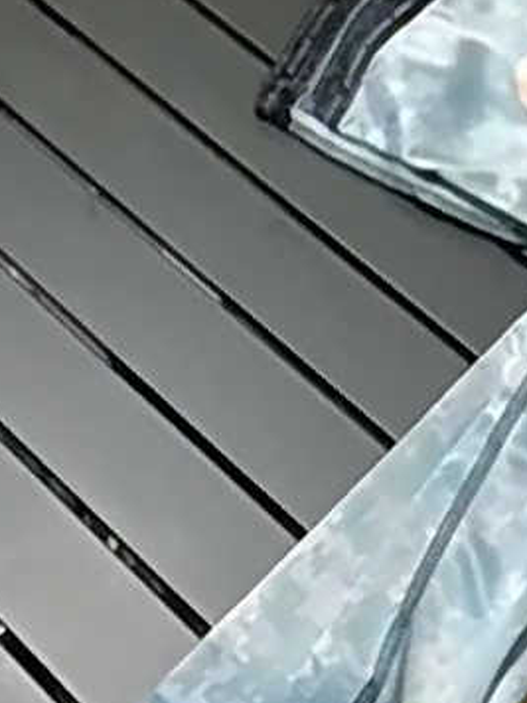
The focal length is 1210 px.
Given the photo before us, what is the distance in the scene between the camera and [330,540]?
496mm

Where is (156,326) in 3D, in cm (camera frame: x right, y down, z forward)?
(-4.8, -1.0, 56.7)

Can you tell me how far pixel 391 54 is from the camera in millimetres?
621

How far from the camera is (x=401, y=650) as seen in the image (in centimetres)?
46.6

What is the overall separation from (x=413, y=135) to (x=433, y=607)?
23.4cm

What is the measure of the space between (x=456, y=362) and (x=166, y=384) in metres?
0.131

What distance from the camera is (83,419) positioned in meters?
0.539

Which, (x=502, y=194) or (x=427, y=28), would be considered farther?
(x=427, y=28)

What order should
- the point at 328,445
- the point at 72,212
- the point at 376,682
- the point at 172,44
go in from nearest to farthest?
the point at 376,682, the point at 328,445, the point at 72,212, the point at 172,44

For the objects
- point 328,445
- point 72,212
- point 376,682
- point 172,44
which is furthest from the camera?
point 172,44

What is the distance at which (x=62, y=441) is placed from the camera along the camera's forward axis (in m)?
0.534

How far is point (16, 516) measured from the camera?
51.7 centimetres

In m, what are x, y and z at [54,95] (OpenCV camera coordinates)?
(-0.104, -0.126, 0.642)

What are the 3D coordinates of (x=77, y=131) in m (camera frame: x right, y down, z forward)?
(-0.091, -0.107, 0.627)

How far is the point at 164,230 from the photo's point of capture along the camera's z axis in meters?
0.591

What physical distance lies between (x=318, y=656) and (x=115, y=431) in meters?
0.139

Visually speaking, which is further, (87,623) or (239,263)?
(239,263)

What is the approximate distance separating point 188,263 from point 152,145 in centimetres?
6.8

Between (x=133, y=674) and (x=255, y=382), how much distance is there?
0.143 metres

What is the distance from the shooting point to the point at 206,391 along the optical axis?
0.550 m

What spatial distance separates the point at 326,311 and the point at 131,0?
0.747ft

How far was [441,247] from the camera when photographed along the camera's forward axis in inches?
23.59

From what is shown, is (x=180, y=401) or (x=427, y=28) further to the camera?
(x=427, y=28)
